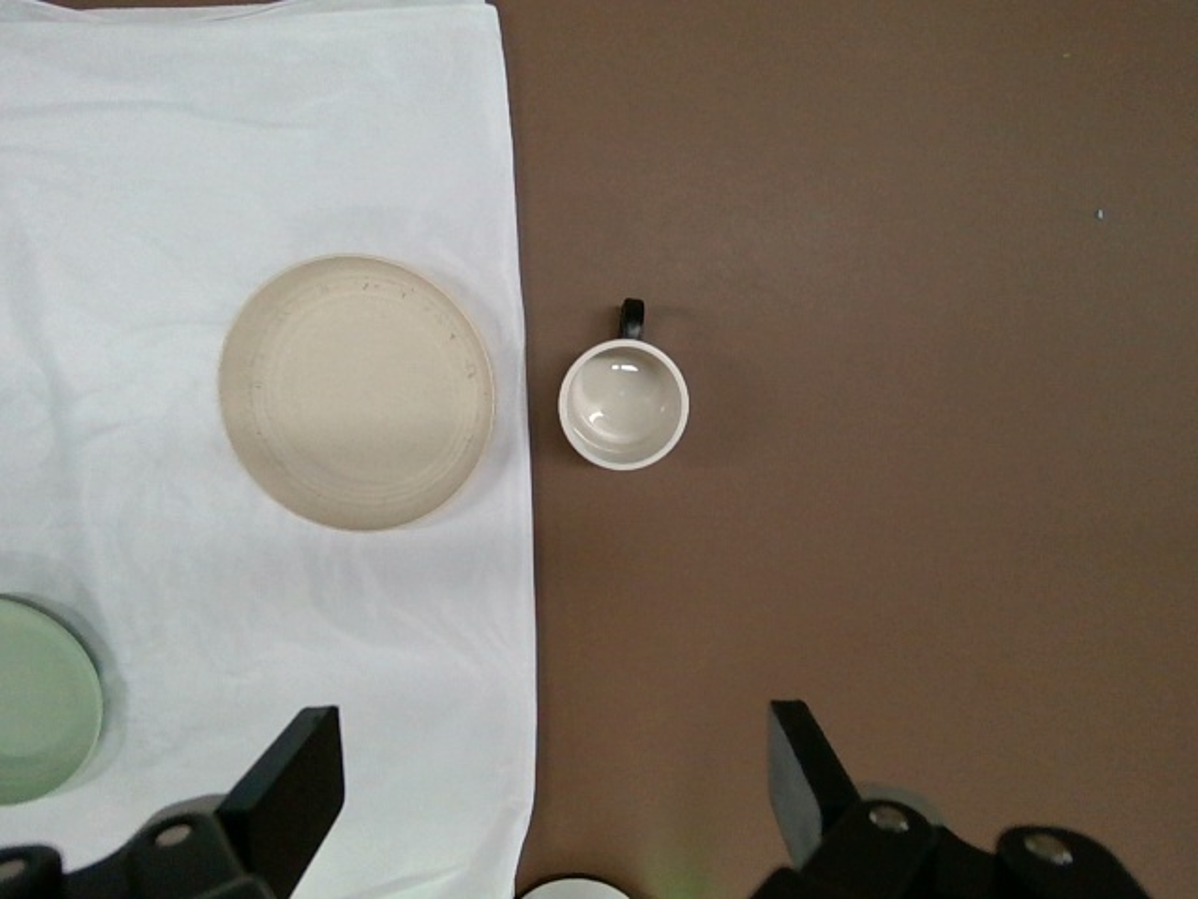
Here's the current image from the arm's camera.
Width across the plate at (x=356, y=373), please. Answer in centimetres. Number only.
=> 22.7
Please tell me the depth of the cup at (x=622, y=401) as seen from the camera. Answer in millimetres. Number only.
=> 614
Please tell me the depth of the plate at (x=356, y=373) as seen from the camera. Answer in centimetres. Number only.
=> 60.6
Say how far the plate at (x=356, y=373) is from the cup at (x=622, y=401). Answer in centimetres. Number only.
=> 22.4
